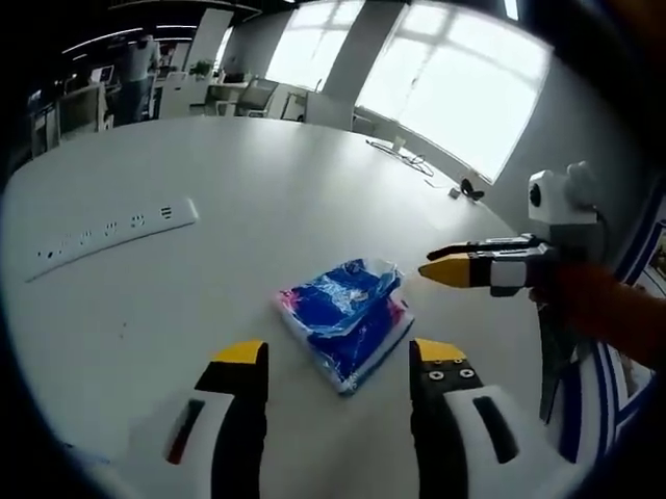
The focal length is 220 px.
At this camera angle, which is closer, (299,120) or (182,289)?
(182,289)

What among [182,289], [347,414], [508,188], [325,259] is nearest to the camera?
[347,414]

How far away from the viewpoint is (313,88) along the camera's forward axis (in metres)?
2.486

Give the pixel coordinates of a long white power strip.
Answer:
[109, 224]

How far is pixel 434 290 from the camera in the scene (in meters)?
0.305

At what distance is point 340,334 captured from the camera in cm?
16.5

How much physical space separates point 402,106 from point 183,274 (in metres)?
2.411

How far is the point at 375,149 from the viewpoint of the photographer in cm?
98.6

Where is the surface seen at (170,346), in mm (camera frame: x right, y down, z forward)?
(-133, 78, 121)

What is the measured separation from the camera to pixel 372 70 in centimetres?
187.2

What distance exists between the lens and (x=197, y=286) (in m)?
0.172

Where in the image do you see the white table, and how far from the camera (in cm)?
(208,281), 18.2 cm

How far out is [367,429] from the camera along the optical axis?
0.431 feet

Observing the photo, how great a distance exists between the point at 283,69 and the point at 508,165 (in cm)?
361.2

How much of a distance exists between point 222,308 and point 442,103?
2312mm

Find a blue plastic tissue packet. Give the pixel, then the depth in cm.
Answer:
[343, 317], 18.2 cm

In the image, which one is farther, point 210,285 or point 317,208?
point 317,208

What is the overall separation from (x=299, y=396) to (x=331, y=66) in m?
3.251

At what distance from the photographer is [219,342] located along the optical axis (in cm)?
14.6

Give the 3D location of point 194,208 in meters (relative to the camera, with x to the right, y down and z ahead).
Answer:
(-0.192, -0.051, 0.242)
